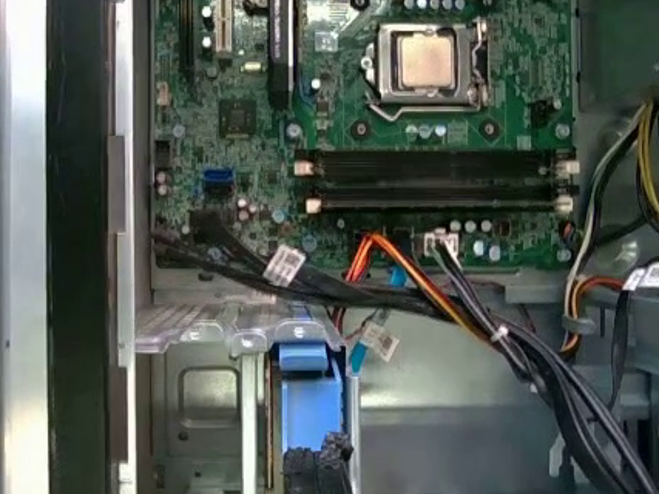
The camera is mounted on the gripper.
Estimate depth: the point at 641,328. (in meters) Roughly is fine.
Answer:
About 0.31 meters.
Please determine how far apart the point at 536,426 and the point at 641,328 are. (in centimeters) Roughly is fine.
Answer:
About 11 centimeters.
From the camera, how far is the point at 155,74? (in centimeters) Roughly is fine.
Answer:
About 34 centimeters.
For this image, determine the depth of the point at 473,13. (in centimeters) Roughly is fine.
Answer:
About 36 centimeters.
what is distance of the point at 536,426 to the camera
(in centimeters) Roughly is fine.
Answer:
About 39 centimeters.
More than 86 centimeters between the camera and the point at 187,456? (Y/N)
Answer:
N.
